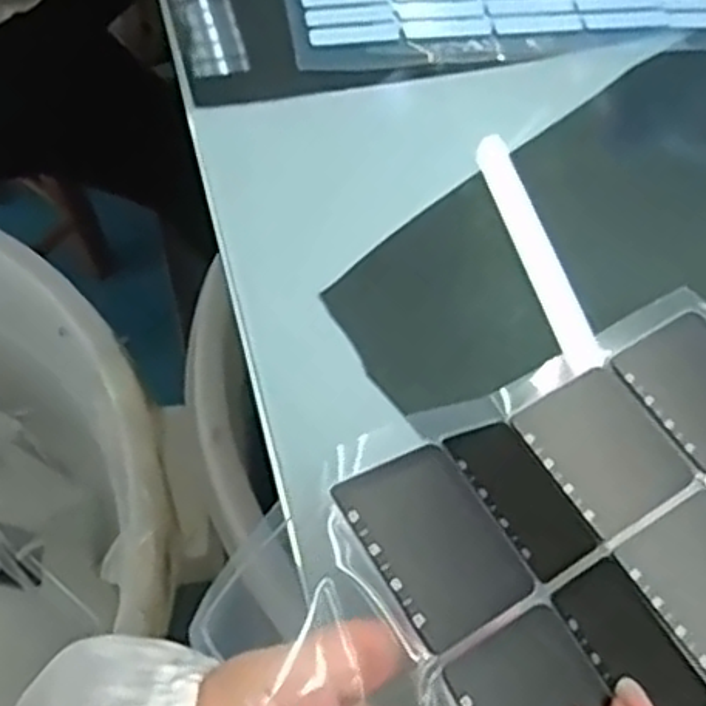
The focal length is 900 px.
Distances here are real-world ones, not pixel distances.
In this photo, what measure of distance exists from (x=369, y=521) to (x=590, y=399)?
13.1cm

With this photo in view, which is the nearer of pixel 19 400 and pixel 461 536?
pixel 461 536

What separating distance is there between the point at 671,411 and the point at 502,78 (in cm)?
19.2

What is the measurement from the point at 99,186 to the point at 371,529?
992mm

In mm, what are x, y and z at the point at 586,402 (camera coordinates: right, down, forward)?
(90, 19, 359)

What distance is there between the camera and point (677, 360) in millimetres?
376

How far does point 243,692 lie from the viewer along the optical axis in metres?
0.241

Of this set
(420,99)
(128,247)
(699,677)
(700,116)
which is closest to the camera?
(699,677)

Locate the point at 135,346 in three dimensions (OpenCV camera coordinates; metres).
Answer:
(-0.306, -0.009, 1.233)

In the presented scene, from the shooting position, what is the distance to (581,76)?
463 millimetres

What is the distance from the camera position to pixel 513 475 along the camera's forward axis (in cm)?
32.3

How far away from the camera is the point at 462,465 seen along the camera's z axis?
0.303 meters

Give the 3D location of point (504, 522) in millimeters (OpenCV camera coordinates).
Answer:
(49, 55, 298)

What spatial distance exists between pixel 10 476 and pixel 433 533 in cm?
51.6

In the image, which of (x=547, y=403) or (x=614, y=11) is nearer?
(x=547, y=403)

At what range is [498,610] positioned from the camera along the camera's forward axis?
27.4 centimetres

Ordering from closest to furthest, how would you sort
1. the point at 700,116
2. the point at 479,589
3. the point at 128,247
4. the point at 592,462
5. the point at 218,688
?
the point at 218,688 < the point at 479,589 < the point at 592,462 < the point at 700,116 < the point at 128,247

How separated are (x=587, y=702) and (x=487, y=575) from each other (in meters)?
0.045

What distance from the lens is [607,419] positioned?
358 millimetres

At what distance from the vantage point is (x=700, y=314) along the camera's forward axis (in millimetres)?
388

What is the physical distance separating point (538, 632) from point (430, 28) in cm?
31.3

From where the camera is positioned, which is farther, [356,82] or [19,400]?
[19,400]

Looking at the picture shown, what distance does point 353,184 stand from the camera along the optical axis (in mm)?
413
